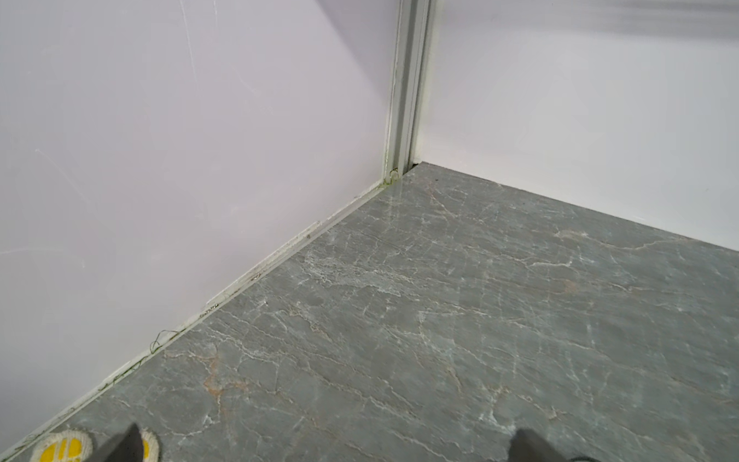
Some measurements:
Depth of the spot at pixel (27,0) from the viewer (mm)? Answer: 171
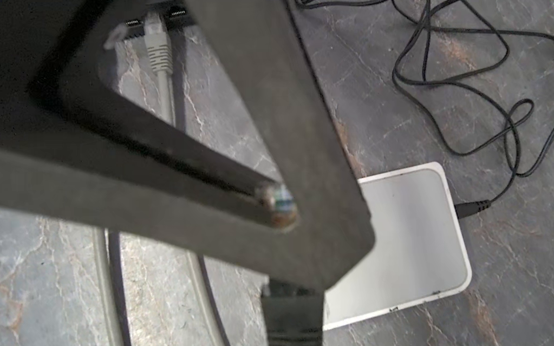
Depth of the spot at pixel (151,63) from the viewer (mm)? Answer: 237
